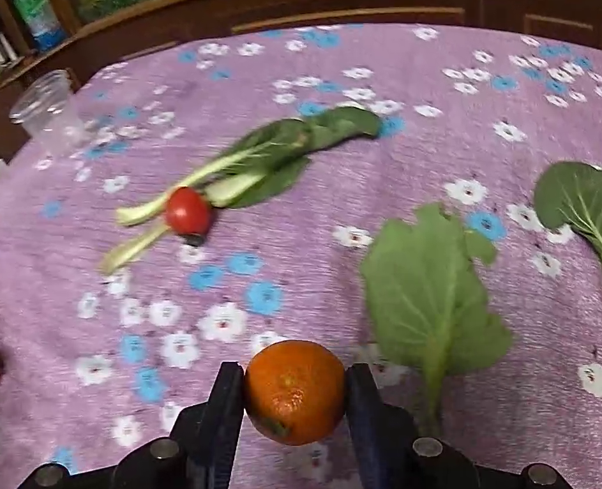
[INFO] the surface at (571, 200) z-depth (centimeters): 21.0
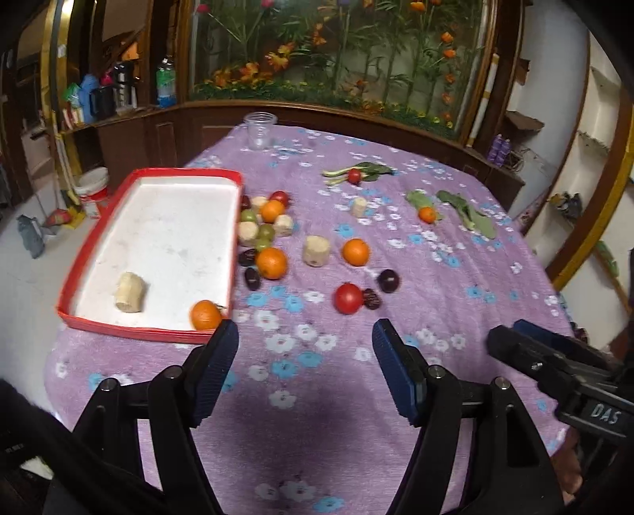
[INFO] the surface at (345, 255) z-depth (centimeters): 30.7
